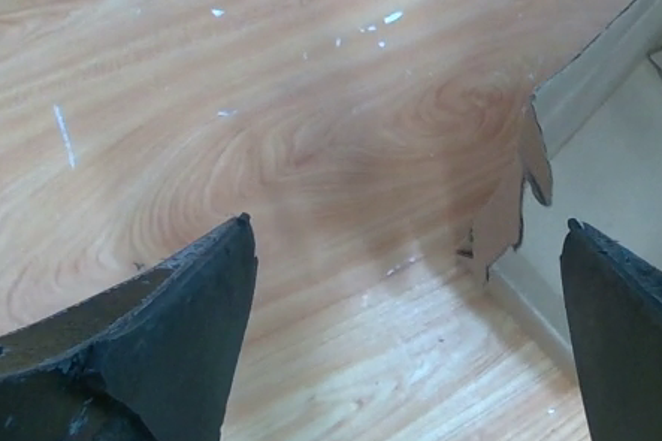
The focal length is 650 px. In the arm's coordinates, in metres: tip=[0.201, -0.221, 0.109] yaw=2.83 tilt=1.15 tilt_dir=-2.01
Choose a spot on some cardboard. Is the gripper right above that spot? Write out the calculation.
Cardboard: at (656, 163)
Spot straight below the gripper: (333, 266)
Offset right in the image ~ 0.146 m
Offset up in the image ~ 0.050 m
Image right, in the arm's axes = (cos(yaw), sin(yaw)) = (cos(2.83), sin(2.83)) = (-0.952, 0.307)
Image up, in the arm's axes = (-sin(yaw), cos(yaw)) = (-0.307, -0.952)
Move = offset right * image right + offset up * image up = 0.146 * (-0.952, 0.307) + 0.050 * (-0.307, -0.952) = (-0.154, -0.003) m
New position = tip + move = (0.201, -0.221) + (-0.154, -0.003) = (0.047, -0.224) m
Distance to move = sqrt((-0.154)**2 + (-0.003)**2) = 0.154 m
Lined up (within 0.02 m)? 0.154 >= 0.02, so no
